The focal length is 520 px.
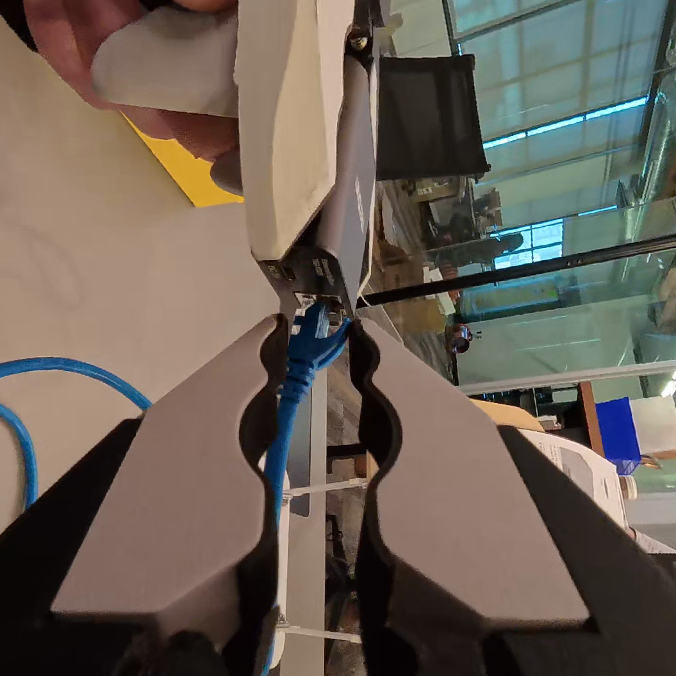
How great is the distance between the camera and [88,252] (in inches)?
15.82

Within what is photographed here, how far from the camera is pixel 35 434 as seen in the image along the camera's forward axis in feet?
1.073

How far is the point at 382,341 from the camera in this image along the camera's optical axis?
11.9cm

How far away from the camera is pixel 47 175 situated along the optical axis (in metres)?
0.379

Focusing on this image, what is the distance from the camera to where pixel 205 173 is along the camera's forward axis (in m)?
0.515

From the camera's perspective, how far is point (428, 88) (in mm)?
1514

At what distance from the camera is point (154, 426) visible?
90mm

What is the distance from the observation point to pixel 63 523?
71mm

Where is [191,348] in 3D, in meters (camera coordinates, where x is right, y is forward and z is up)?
(-0.149, 0.511, -0.014)

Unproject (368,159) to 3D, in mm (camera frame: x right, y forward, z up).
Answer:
(8, 153, 50)

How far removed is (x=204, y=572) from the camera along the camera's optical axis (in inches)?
2.55

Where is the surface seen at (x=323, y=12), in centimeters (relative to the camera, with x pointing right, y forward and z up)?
(-0.4, 11.0, 6.5)
